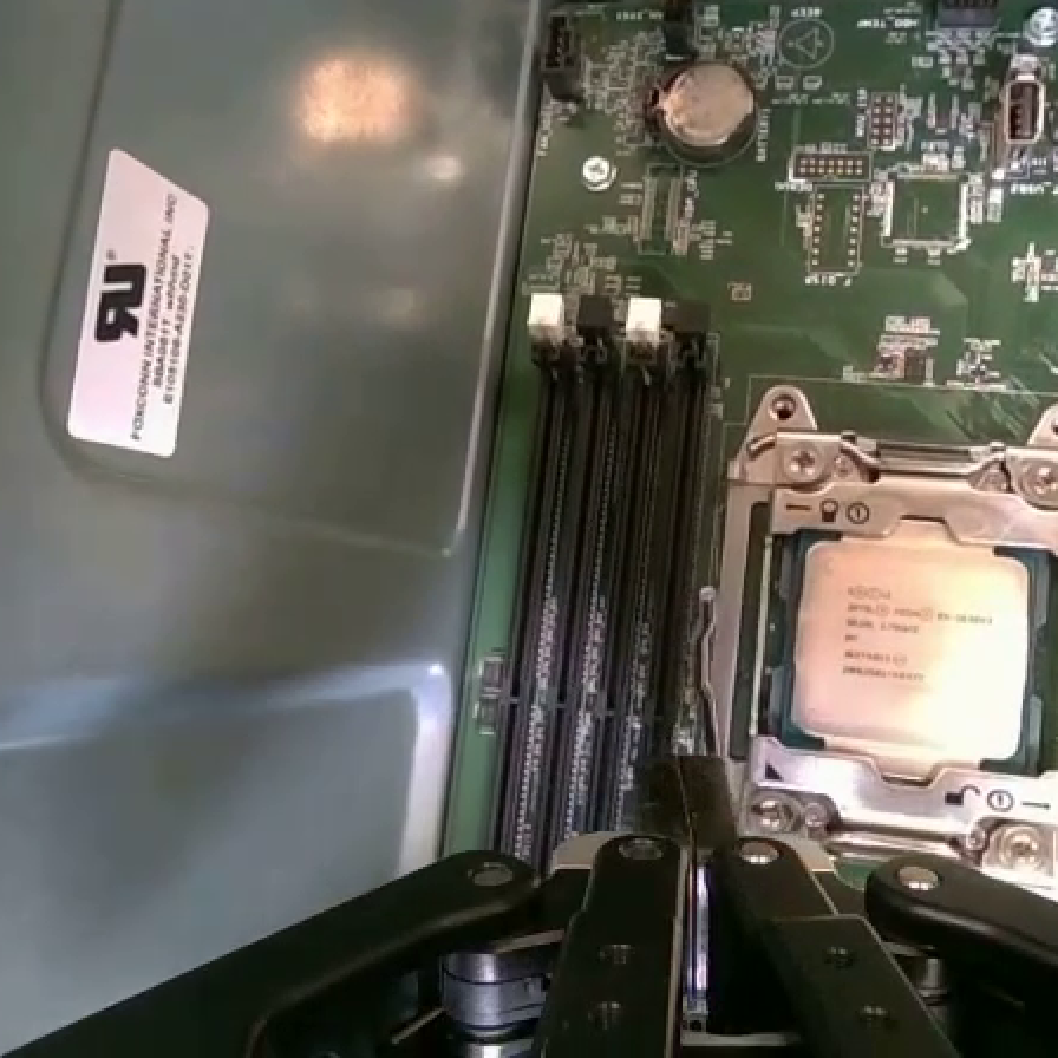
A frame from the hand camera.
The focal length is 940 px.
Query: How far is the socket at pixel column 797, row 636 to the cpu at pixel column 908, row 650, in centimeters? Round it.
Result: 2 centimeters
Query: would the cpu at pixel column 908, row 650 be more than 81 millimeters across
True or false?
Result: False
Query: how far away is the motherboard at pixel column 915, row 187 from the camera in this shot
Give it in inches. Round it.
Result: 8 inches
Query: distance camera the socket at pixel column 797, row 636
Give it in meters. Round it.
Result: 0.18 meters
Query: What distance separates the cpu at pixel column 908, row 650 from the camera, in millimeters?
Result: 178 millimeters
